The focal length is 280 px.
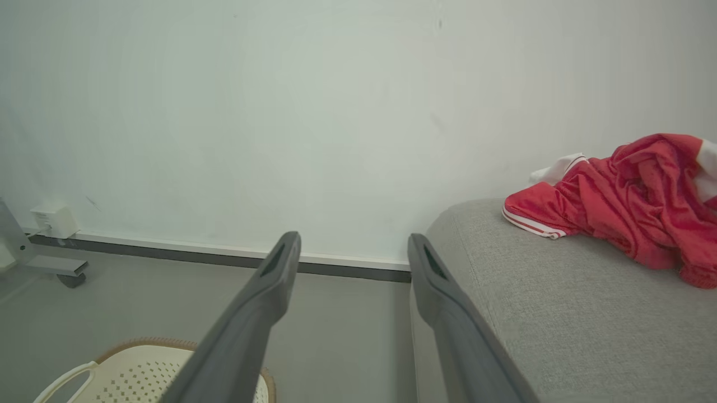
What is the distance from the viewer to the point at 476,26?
0.45 m

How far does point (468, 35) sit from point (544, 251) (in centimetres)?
38.4

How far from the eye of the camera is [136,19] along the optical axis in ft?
1.60

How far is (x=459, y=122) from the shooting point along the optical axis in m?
0.53

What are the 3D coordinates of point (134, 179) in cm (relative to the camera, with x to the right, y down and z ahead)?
(-57.1, -11.3, 68.1)

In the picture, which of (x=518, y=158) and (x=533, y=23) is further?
(x=518, y=158)

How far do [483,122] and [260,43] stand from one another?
44.7 cm

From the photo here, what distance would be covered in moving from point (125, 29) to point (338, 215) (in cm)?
56.9

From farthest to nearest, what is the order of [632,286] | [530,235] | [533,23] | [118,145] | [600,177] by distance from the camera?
[118,145]
[533,23]
[530,235]
[600,177]
[632,286]

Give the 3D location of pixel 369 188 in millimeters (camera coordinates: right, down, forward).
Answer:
(29, -81, 627)

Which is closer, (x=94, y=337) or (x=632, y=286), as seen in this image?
(x=632, y=286)

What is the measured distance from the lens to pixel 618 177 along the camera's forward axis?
287mm

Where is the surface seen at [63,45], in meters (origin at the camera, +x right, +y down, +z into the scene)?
(-0.617, -0.375, 0.521)

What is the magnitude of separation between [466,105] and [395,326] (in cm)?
50.4

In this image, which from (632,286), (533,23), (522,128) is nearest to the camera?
(632,286)

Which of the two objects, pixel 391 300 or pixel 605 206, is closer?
pixel 605 206

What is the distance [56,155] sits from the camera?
665mm

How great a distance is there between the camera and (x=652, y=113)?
0.48 meters

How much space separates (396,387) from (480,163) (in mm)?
487

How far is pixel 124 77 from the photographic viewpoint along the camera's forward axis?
1.796ft

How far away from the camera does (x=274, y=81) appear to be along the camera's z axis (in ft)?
1.73

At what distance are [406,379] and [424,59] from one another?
61.2 cm

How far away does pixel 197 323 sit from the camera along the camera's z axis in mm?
630
